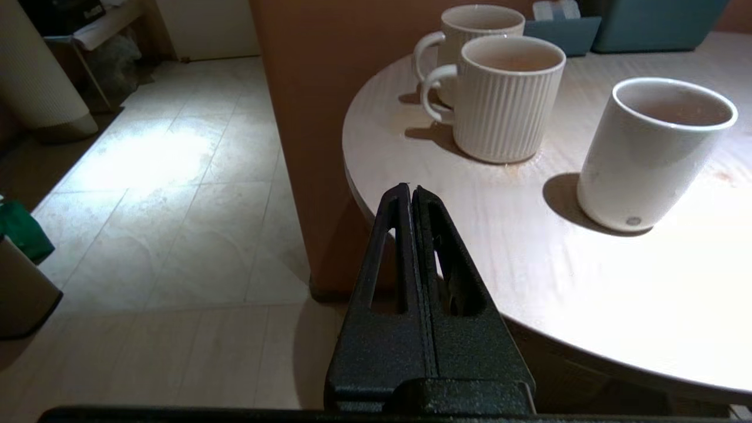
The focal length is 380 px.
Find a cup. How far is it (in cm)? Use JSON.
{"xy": [652, 153], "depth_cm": 25.7}
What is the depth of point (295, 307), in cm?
112.1
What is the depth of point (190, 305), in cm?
113.3
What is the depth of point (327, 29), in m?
0.647
